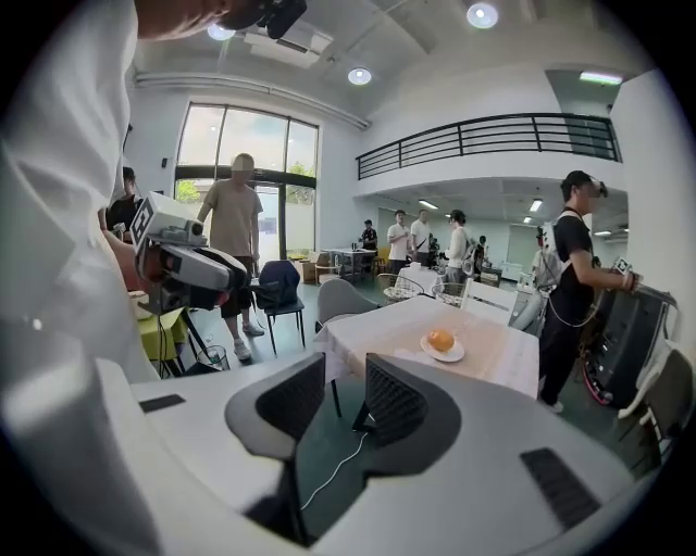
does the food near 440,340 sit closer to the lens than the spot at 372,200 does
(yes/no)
Yes
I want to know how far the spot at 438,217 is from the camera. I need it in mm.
5873 millimetres
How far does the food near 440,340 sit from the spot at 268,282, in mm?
1562 millimetres
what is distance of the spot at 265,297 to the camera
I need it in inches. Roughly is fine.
57 inches
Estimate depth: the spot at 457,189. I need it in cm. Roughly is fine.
338 centimetres
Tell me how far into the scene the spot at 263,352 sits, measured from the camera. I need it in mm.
1455 millimetres
